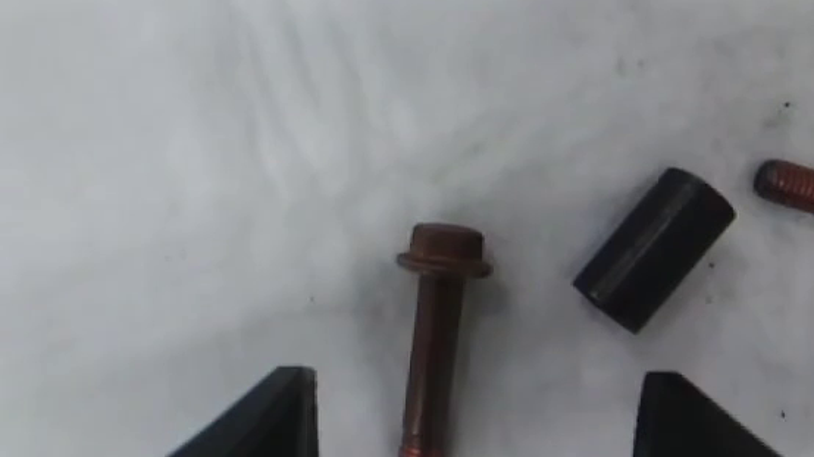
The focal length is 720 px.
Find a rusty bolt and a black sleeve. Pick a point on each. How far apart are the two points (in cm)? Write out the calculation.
Rusty bolt: at (435, 404), depth ≈ 15.8 cm
Black sleeve: at (654, 249), depth ≈ 15.4 cm
Difference in the image plane ≈ 5.8 cm
Depth difference = 15.8 - 15.4 = 0.4 cm
Distance = √(difference in the image plane² + depth difference²) = √(5.8² + 0.4²) = 5.8 cm
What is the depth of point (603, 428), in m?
0.168
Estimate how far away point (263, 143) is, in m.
0.162
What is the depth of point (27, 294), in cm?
16.0
